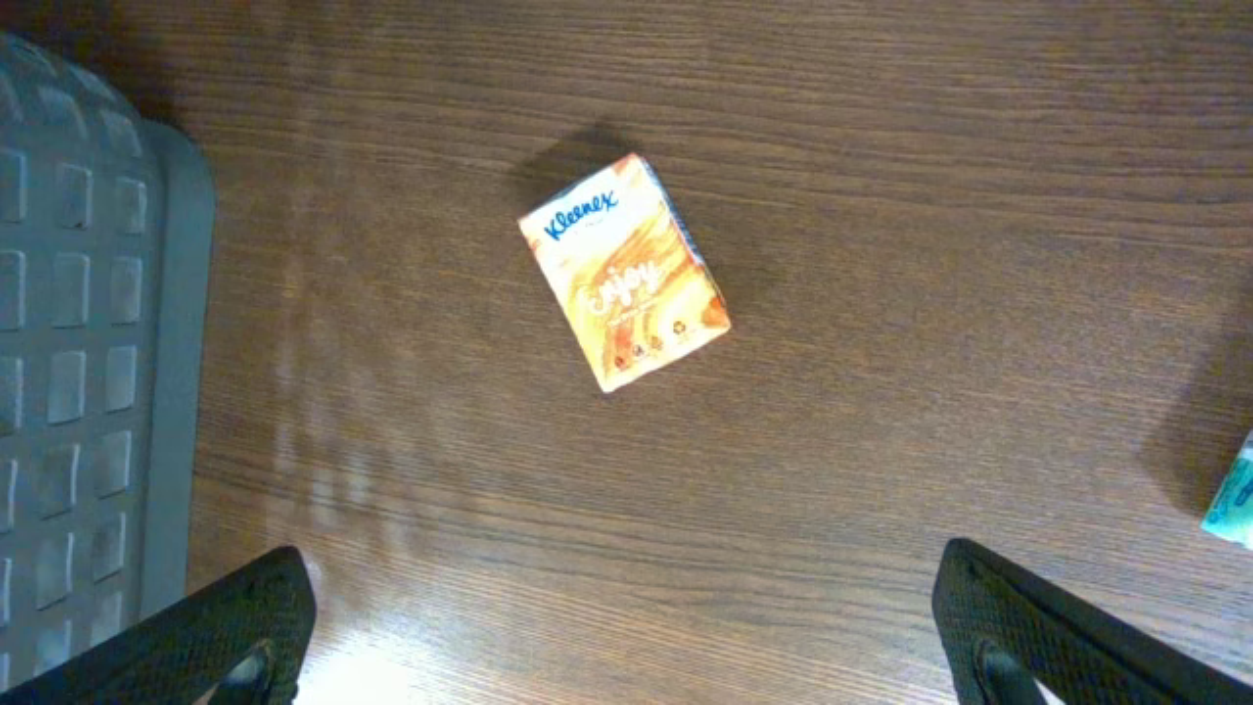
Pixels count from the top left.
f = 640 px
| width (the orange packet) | 2.1 inches |
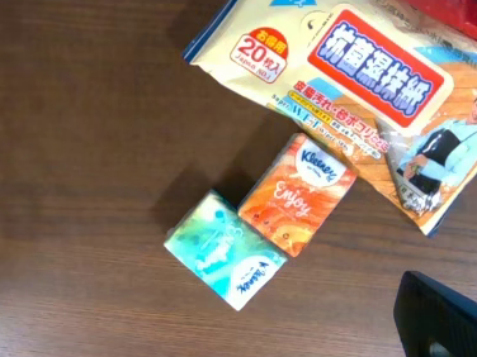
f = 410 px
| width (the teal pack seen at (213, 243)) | 2.0 inches |
